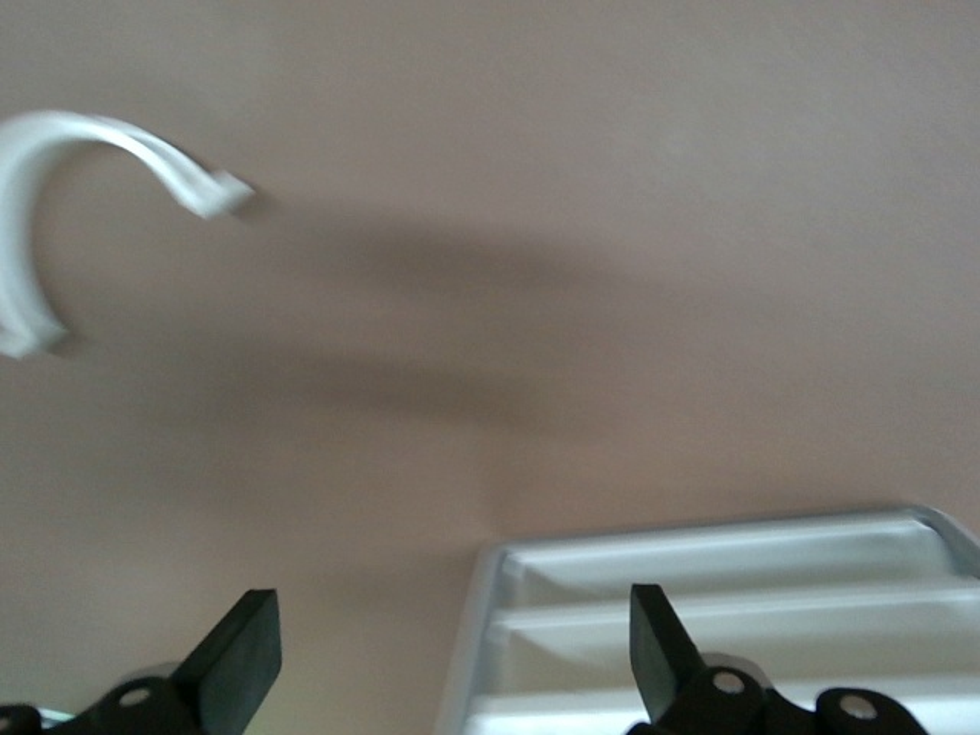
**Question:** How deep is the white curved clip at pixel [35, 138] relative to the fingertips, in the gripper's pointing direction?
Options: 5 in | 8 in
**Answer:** 8 in

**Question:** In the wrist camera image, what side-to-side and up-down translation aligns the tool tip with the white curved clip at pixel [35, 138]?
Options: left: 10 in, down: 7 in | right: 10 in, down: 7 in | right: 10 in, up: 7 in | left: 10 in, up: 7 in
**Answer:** left: 10 in, up: 7 in

